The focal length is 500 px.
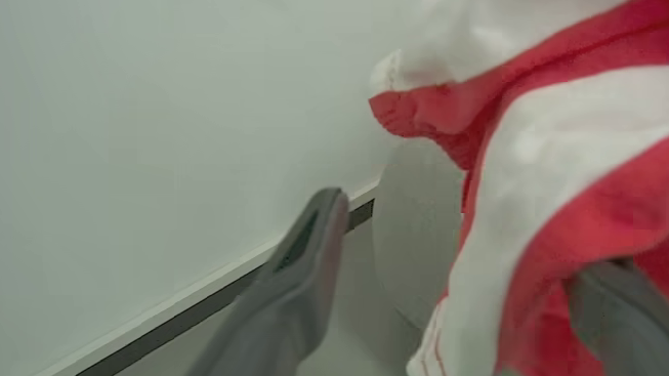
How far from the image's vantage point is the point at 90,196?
63.8 cm

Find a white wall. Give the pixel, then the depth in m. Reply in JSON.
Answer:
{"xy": [38, 26], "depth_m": 0.528}

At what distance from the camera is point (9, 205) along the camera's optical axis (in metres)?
0.59

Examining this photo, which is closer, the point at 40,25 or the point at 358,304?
the point at 40,25

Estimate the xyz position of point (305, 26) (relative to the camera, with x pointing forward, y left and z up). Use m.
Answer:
(0.690, 0.037, 0.220)

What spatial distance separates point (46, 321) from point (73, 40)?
342 mm

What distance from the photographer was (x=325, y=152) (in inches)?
32.13

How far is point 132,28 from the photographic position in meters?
0.58

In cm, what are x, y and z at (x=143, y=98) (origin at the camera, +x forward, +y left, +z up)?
(61.8, 21.3, 10.3)

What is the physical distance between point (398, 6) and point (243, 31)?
251mm

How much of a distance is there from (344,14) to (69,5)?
33.4cm

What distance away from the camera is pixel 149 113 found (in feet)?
2.06

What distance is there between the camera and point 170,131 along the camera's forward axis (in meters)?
0.66

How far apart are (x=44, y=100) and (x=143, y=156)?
0.12 metres

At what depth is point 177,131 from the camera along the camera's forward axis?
0.66 metres

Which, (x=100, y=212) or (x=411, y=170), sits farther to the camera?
(x=100, y=212)

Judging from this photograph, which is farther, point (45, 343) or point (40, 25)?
point (45, 343)

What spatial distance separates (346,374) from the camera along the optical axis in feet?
2.43
